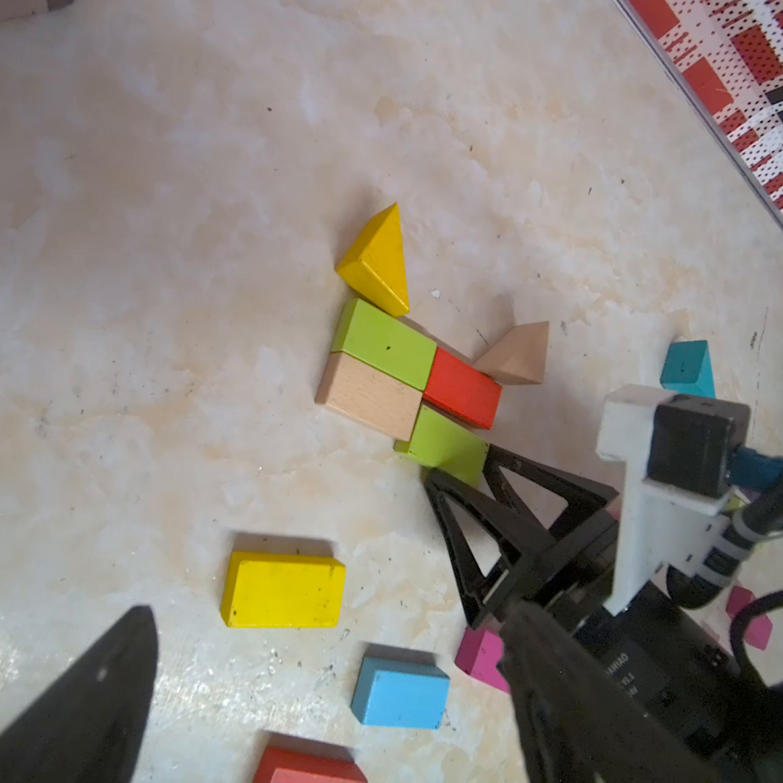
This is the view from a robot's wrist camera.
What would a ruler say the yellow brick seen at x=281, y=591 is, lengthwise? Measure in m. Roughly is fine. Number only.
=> 0.06
